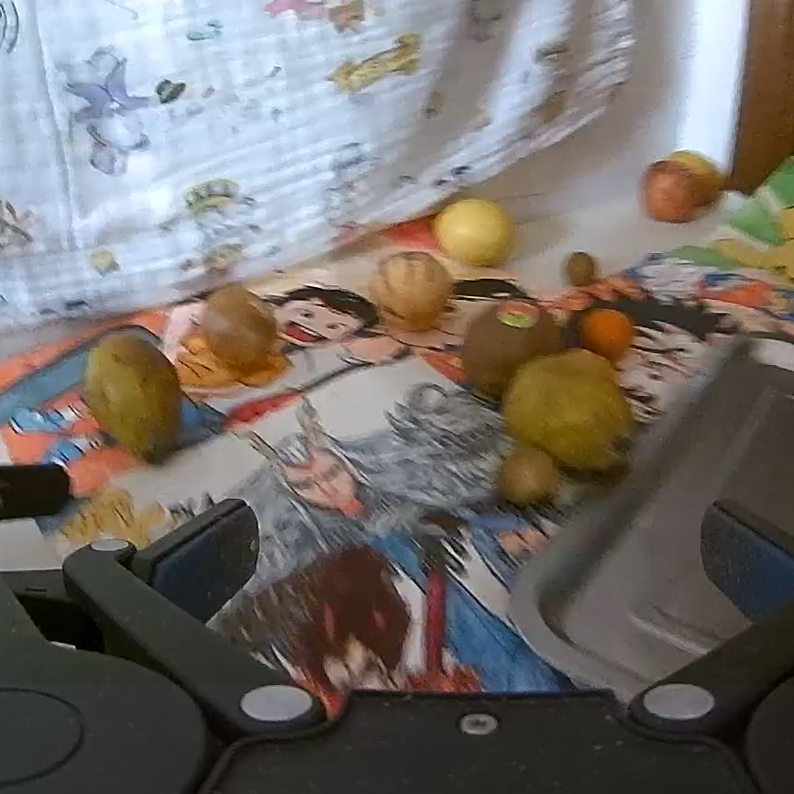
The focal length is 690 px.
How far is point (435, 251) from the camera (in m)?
0.554
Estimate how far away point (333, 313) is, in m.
0.468
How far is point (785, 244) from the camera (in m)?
0.625
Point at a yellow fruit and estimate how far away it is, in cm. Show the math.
Location: (473, 232)
Endpoints: (435, 232), (513, 232)
Span in pixels = 513 − 435 = 78 px
Physical span ≈ 6.2 cm
Distance from the camera = focal length × physical span / span in pixels = 690 × 6.2 / 78 = 54.8 cm
